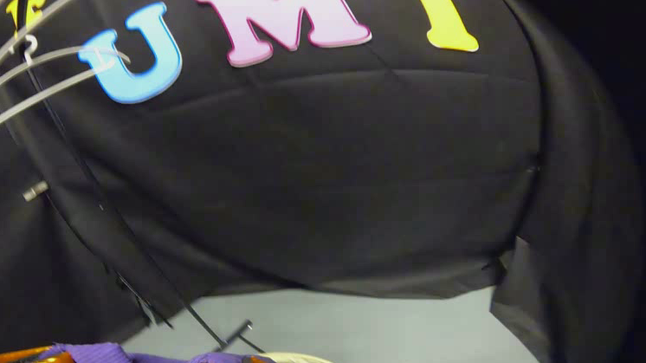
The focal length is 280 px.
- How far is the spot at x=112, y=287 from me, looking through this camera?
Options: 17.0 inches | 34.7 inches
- 34.7 inches
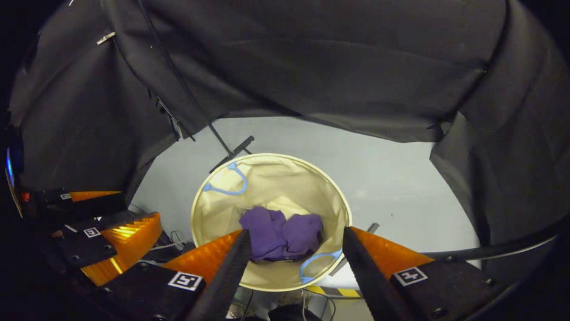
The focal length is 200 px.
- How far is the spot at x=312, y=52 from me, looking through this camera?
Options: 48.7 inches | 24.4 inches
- 24.4 inches
